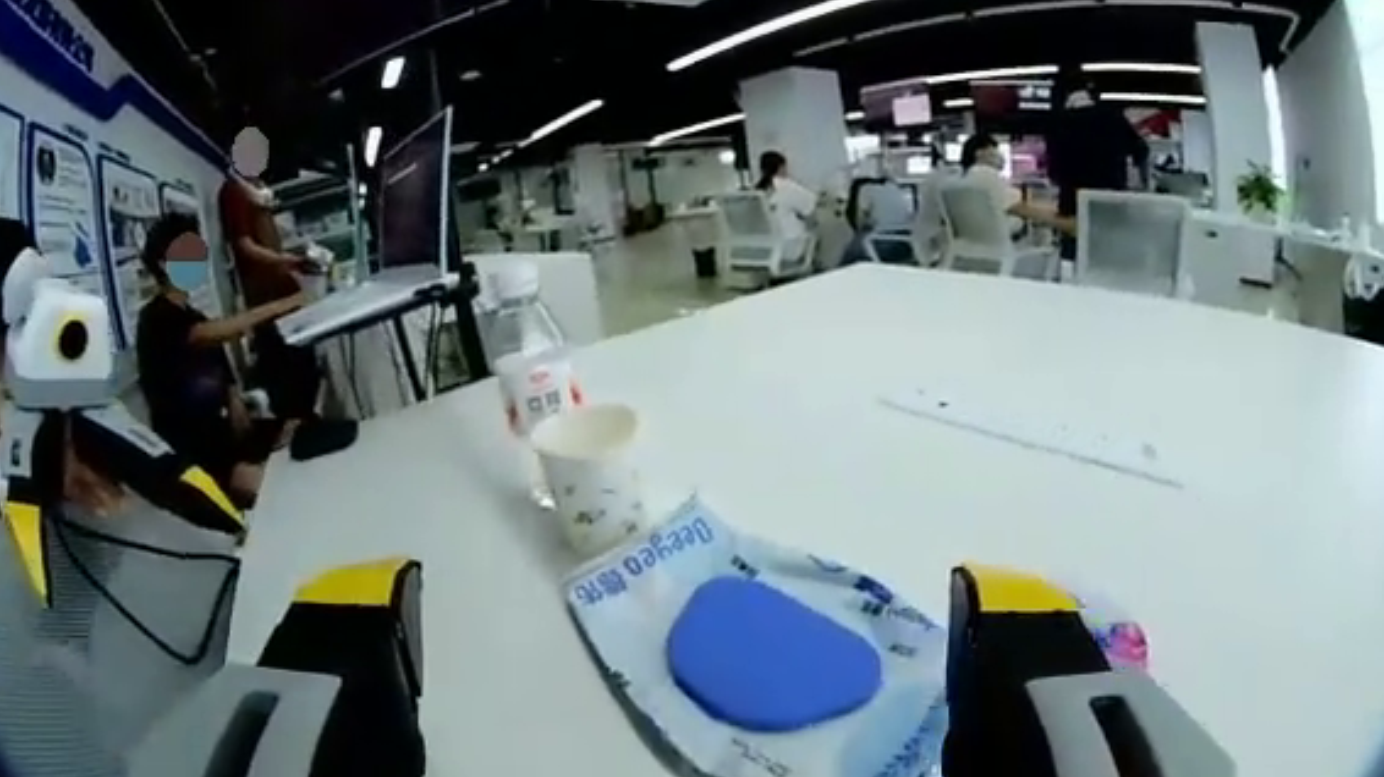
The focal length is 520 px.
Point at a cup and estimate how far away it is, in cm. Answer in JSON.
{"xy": [588, 499], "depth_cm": 28.3}
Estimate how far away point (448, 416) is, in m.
0.57
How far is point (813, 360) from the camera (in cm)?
58.9
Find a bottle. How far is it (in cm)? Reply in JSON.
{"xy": [526, 348], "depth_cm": 33.4}
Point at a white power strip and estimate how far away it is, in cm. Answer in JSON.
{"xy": [1060, 433], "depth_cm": 33.5}
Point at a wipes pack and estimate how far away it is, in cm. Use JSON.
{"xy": [766, 658], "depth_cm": 19.8}
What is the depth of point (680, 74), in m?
5.05
